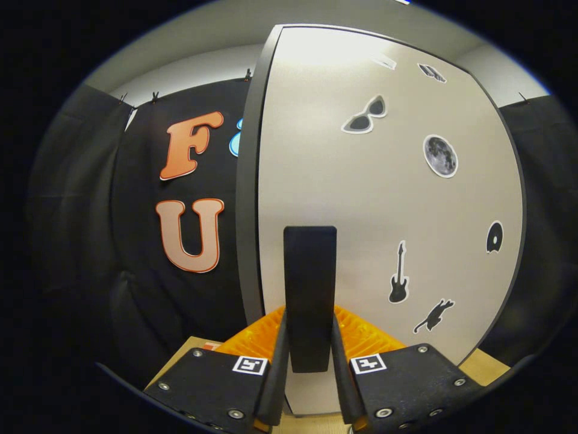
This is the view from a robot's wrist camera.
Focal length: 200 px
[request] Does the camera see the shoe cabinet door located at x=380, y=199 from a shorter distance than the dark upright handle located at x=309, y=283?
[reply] no
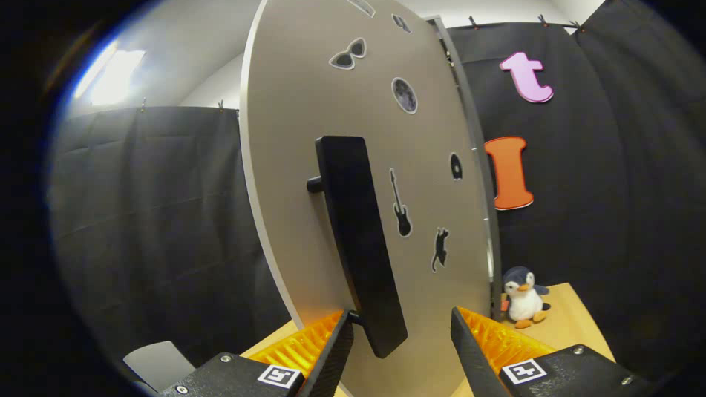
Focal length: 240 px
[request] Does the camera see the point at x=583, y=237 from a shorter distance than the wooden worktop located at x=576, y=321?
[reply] no
